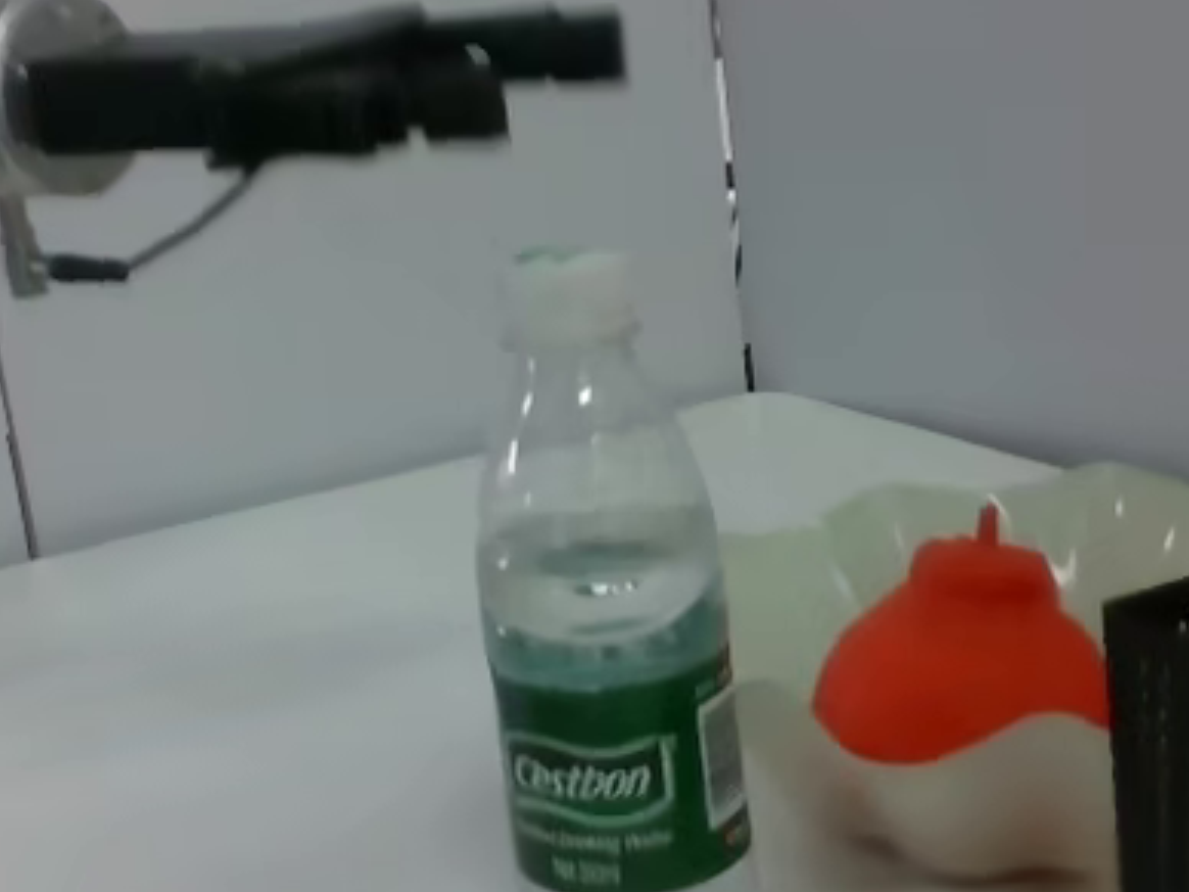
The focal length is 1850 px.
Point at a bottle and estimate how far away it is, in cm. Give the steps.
Location: (596, 553)
Edges: (489, 639), (723, 610)
Apparent size = √((723 − 489)² + (639 − 610)²) = 236 px
Physical size ≈ 5.6 cm
Depth = focal length × physical size ÷ apparent size = 1850 × 5.6 ÷ 236 = 43.9 cm
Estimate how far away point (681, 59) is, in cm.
101.4
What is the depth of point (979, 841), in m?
0.461
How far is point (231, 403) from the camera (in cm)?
94.4
